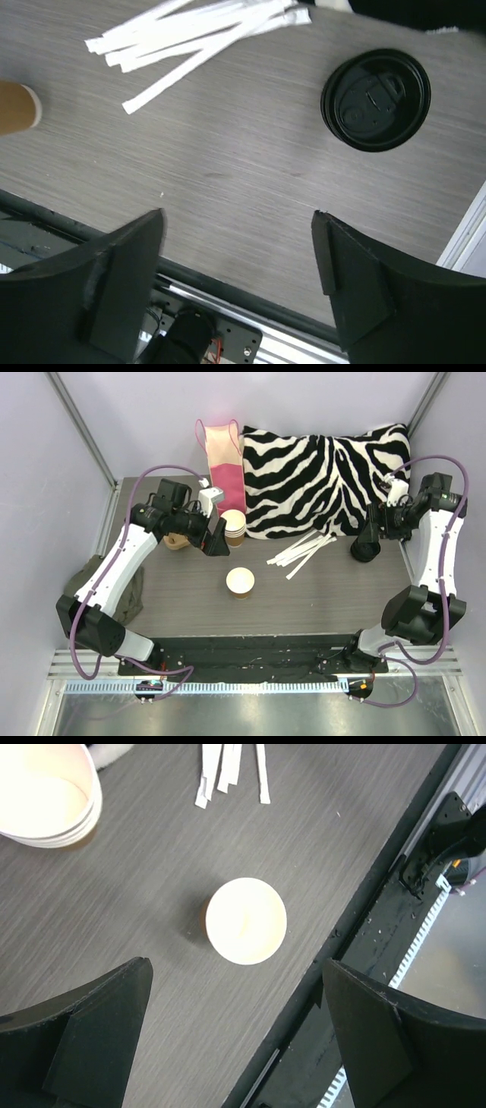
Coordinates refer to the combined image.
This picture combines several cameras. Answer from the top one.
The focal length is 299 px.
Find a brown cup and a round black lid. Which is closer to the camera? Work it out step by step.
Brown cup: pixel (17, 108), depth ≈ 38.0 cm
Round black lid: pixel (376, 98), depth ≈ 27.7 cm
Depths: 27.7 < 38.0
Closer to the camera: round black lid
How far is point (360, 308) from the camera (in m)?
0.090
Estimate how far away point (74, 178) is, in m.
0.440
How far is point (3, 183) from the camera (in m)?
0.477
